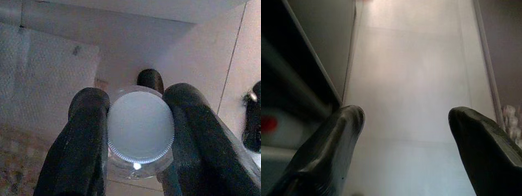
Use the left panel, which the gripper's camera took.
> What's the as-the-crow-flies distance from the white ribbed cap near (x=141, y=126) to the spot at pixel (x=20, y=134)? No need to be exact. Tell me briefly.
That's roughly 69 cm.
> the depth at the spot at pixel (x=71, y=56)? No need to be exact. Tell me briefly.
Maybe 61 cm.
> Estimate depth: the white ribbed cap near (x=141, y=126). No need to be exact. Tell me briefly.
I'd say 9 cm.
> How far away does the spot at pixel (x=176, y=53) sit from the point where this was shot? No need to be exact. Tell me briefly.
Somewhere near 60 cm.
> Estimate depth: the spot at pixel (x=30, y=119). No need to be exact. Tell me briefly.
Roughly 66 cm.
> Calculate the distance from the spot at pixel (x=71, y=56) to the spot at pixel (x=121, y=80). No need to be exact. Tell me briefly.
~15 cm
